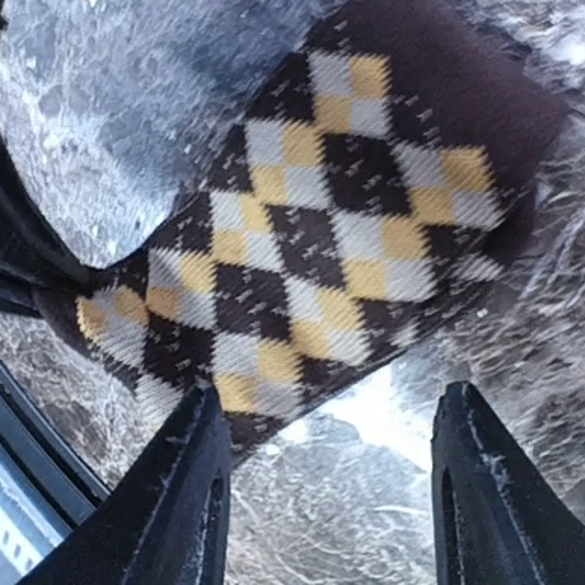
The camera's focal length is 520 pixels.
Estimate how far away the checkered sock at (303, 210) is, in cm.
16.1
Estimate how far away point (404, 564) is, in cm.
15.6
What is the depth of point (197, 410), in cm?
6.8
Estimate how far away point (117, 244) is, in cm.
19.5
